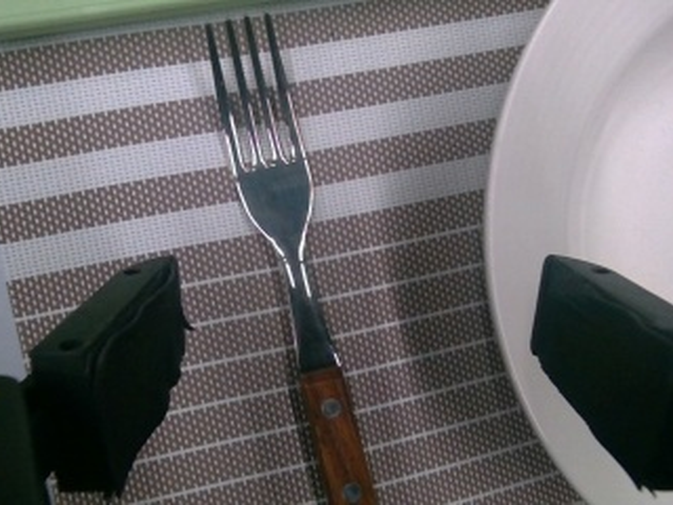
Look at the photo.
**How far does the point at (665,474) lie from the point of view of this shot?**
7.0 cm

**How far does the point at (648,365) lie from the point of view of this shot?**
7.0 cm

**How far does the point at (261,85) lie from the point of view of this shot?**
14.5 cm

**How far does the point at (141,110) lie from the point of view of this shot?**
13.9 cm

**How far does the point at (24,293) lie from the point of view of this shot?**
13.5 cm

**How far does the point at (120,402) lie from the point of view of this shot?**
6.8 cm

